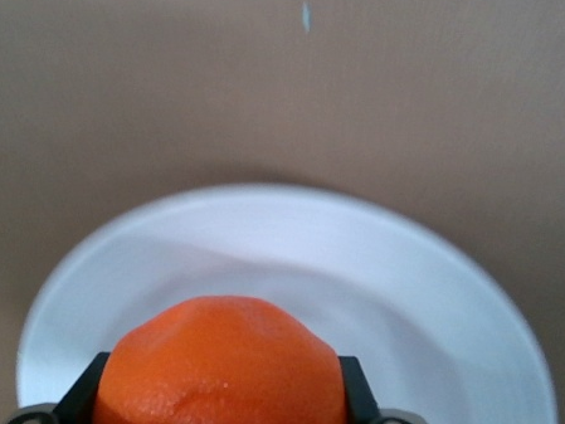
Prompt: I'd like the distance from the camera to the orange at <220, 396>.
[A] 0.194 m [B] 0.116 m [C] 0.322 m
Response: B

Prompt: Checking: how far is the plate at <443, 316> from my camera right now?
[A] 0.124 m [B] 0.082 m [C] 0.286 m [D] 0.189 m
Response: D

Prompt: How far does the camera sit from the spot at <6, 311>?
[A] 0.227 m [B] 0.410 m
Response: A

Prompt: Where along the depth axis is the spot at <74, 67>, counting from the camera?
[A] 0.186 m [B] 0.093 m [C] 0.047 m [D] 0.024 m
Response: A

